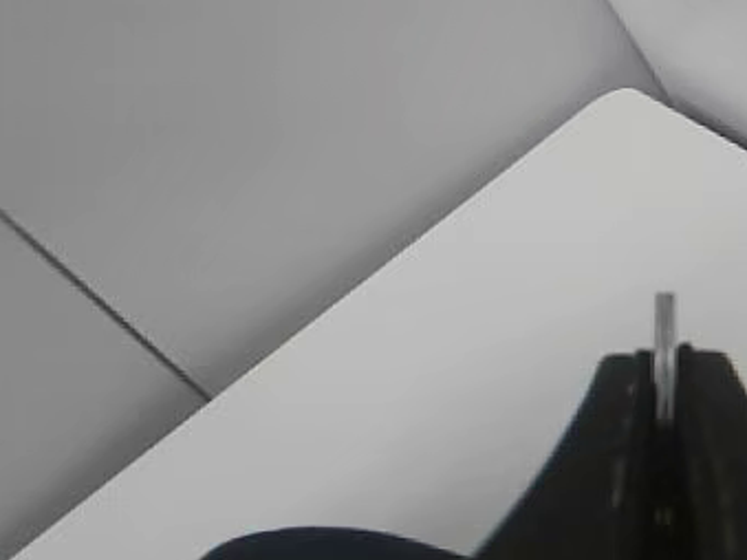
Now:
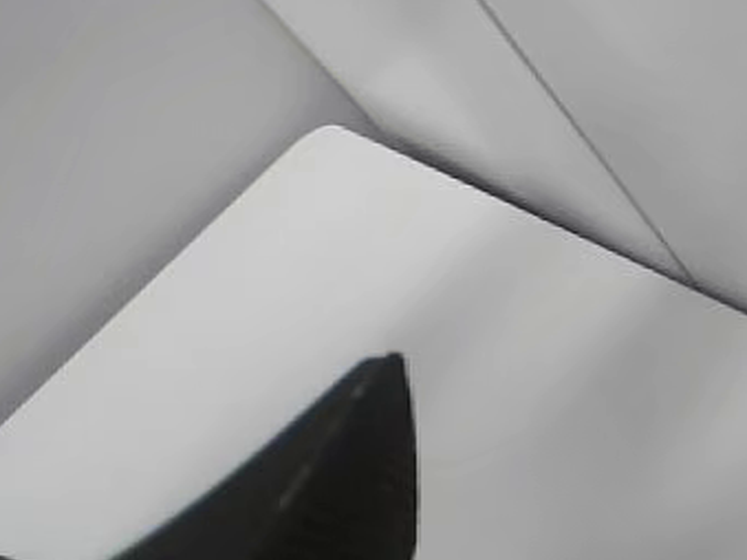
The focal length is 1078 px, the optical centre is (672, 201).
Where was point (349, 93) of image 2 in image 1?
[645, 57]
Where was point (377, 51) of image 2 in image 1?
[707, 24]
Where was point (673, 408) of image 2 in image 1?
out of view
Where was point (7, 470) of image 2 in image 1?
[313, 365]
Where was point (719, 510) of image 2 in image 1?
out of view
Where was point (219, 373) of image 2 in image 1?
[518, 309]
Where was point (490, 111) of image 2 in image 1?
out of view
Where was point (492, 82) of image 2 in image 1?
out of view
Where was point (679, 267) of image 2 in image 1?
out of view
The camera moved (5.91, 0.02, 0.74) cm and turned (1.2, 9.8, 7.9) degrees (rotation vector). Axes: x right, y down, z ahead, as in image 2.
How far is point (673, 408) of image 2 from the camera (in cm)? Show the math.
Match in image 1: out of view, so can't triangulate
Depth ≈ 37.0 cm
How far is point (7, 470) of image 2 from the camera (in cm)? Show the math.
Match in image 1: (313, 365)
Lens distortion: too large to triangulate
Depth ≈ 61.6 cm
